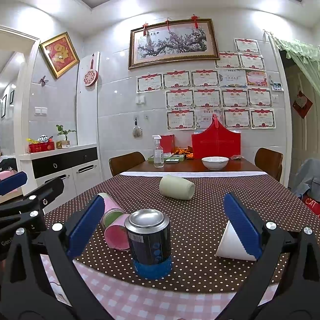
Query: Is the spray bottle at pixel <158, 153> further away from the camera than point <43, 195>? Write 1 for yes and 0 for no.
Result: 1
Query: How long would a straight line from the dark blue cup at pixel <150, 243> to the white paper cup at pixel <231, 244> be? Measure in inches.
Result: That's roughly 5.2 in.
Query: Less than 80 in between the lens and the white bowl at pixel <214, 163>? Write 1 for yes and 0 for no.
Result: 1
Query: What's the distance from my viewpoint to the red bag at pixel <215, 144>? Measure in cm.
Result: Approximately 117.5 cm.
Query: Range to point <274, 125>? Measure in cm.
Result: Roughly 116.2 cm from the viewpoint.
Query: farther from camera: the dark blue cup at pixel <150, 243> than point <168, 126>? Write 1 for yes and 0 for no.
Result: 0
